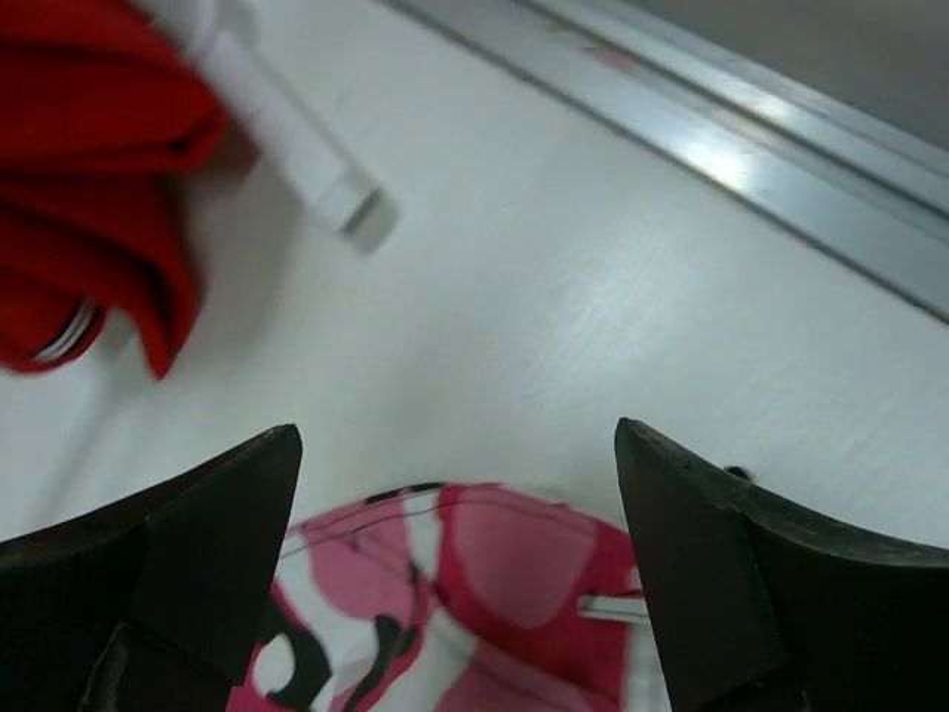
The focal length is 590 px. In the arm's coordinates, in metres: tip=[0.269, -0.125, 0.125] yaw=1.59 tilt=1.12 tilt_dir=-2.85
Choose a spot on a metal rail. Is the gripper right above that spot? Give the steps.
Metal rail: pixel (742, 153)
Spot straight below the gripper: (587, 445)
Gap right in the image ≈ 0.067 m
Gap up in the image ≈ 0.109 m
Image right, in the arm's axes = (cos(yaw), sin(yaw)) = (cos(1.59), sin(1.59)) = (-0.019, 1.000)
Image up, in the arm's axes = (-sin(yaw), cos(yaw)) = (-1.000, -0.019)
Move = gap right · image right + gap up · image up = 0.067 · (-0.019, 1.000) + 0.109 · (-1.000, -0.019) = (-0.110, 0.065) m
Target = tip + move = (0.269, -0.125) + (-0.110, 0.065) = (0.159, -0.060) m
Distance to move = √((-0.110)² + 0.065²) = 0.128 m
Lined up (within 0.02 m)? 0.128 ≥ 0.02, so no
